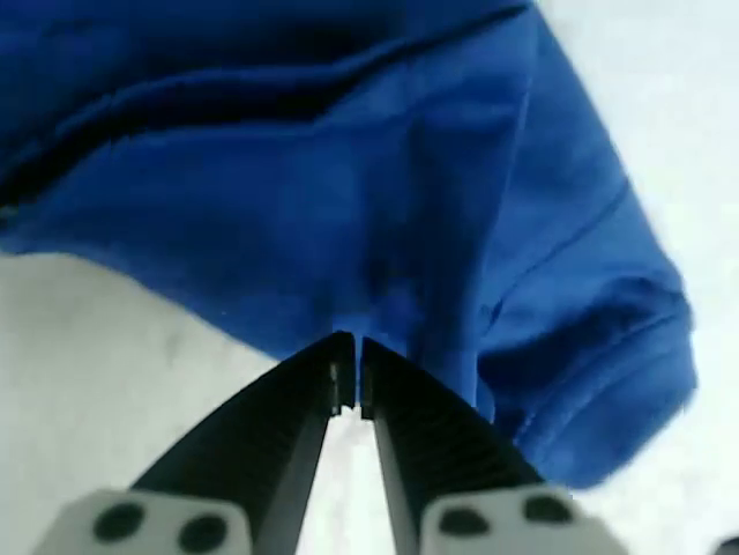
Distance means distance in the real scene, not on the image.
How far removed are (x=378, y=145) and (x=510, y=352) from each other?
0.227 ft

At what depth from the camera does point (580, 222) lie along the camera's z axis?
0.137m

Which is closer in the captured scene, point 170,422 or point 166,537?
point 166,537

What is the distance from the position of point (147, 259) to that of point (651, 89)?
0.139 metres

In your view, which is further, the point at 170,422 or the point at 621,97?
the point at 170,422

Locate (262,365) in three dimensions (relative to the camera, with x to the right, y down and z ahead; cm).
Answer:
(-3.6, 2.7, 15.8)

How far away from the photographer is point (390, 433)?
0.327ft

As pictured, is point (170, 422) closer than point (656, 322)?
No

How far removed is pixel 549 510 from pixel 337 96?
0.099 meters

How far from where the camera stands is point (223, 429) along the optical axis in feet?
0.315

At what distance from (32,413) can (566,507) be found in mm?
160

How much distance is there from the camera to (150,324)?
0.503 feet

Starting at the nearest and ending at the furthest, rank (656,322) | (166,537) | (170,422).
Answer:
(166,537), (656,322), (170,422)

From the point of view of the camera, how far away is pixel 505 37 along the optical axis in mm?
120

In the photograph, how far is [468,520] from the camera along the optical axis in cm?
7.3

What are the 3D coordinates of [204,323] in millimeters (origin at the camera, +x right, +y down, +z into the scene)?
(-50, 13, 148)

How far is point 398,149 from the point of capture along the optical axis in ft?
0.436

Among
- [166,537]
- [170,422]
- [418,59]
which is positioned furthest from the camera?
[170,422]

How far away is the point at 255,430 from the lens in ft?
0.315

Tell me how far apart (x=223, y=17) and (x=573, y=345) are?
123 millimetres

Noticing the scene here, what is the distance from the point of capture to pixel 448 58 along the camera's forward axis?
0.401 feet

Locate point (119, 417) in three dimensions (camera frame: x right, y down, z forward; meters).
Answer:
(-0.082, 0.044, 0.163)

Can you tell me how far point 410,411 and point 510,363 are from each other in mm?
55
